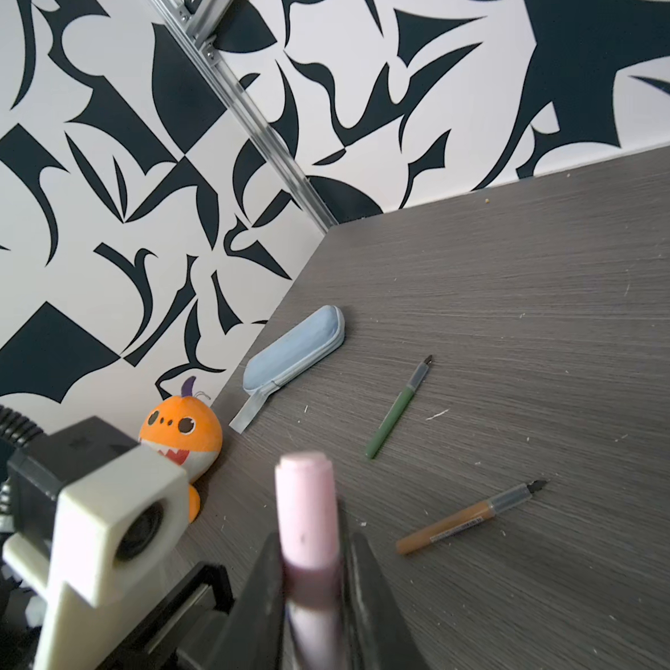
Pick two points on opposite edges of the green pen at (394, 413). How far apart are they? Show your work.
Real span ≈ 12.1 cm
Endpoints: (367, 457), (431, 355)
Span in the image = √((431 - 367)² + (457 - 355)²) = 120 px
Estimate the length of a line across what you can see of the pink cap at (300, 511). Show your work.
Real span ≈ 1.3 cm
Endpoints: (278, 514), (337, 508)
Span in the image = √((337 - 278)² + (514 - 508)²) = 59 px
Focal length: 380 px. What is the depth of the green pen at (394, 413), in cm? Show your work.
Depth = focal length · real span / span in the image = 380 · 12.1 / 120 = 38.3 cm
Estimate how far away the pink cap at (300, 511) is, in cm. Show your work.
Depth = focal length · real span / span in the image = 380 · 1.3 / 59 = 8.4 cm
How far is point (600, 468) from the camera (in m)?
0.260
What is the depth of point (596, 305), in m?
0.334
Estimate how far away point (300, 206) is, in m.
0.839
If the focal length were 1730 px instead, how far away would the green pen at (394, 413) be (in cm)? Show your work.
Depth = focal length · real span / span in the image = 1730 · 12.1 / 120 = 174.4 cm
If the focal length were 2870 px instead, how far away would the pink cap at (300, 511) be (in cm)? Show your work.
Depth = focal length · real span / span in the image = 2870 · 1.3 / 59 = 63.2 cm
